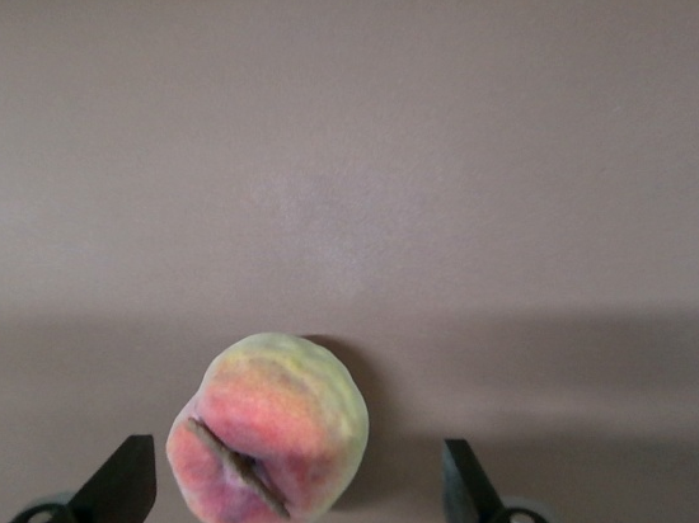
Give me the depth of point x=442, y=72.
Approximately 0.223 metres
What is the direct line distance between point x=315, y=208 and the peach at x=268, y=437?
Approximately 0.111 metres
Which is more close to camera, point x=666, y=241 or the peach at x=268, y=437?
The peach at x=268, y=437
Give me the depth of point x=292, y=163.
Approximately 0.241 metres
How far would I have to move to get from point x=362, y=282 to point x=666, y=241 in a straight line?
Approximately 0.126 metres
